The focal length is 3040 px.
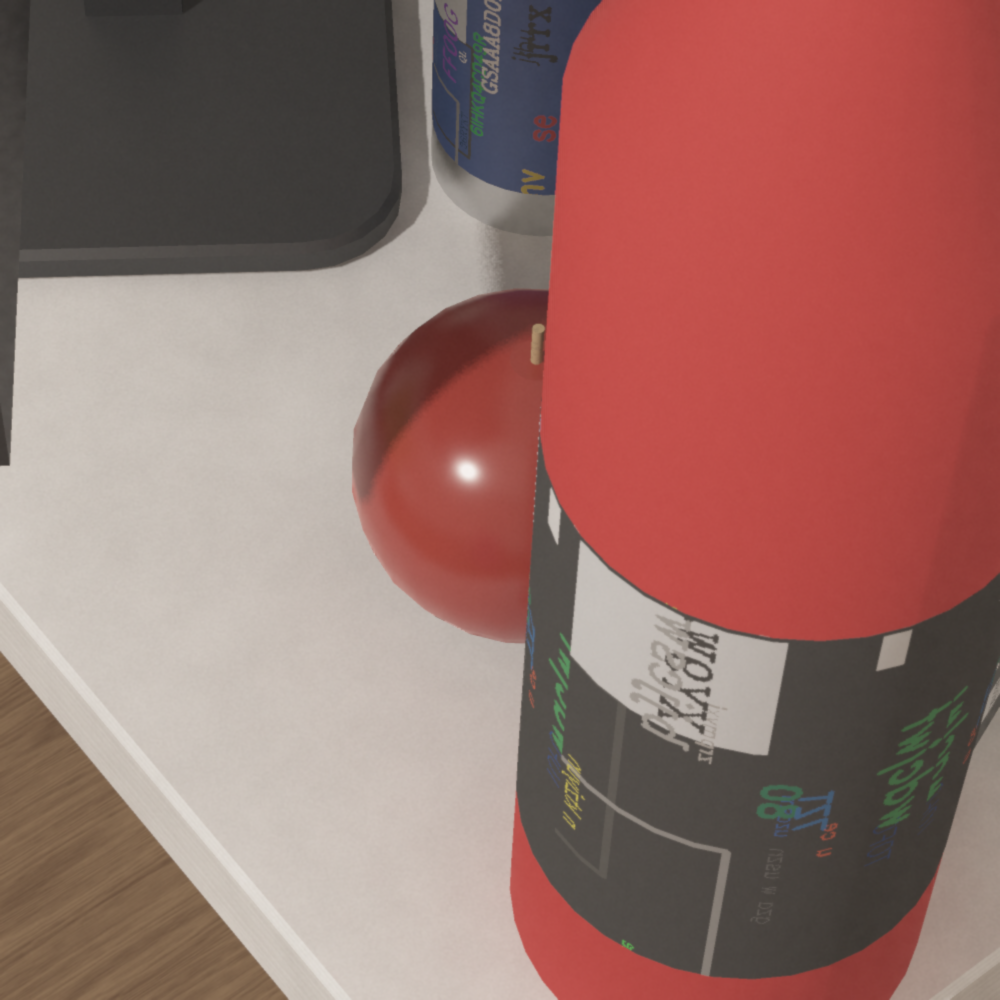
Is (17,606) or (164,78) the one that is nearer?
(17,606)

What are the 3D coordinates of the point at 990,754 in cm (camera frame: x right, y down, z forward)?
(10.8, 5.6, 67.0)

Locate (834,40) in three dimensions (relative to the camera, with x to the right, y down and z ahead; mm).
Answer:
(46, -63, 419)

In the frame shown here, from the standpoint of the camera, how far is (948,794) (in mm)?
569

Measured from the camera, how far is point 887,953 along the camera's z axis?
60.6 centimetres

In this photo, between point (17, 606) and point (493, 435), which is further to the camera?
point (17, 606)

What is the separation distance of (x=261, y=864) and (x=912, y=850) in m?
0.149

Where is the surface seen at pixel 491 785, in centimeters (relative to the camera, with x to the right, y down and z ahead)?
(-0.2, 6.2, 66.1)

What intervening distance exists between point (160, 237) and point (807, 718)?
0.923 ft

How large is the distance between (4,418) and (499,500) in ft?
0.387

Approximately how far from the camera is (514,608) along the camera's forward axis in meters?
0.645

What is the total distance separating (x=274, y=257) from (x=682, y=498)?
28.3 cm

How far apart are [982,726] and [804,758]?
5.85 inches

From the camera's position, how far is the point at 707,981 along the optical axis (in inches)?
23.26

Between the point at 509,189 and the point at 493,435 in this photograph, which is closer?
the point at 493,435

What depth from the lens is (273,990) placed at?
4.452 feet

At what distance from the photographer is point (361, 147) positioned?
2.499 ft

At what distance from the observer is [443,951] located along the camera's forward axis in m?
0.636

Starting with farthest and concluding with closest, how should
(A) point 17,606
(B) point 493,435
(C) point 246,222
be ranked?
(C) point 246,222
(A) point 17,606
(B) point 493,435

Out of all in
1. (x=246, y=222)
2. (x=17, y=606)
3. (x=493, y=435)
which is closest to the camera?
(x=493, y=435)

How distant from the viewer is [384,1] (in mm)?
794

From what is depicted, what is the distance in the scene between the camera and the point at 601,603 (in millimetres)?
515

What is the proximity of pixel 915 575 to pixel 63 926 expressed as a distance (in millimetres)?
941
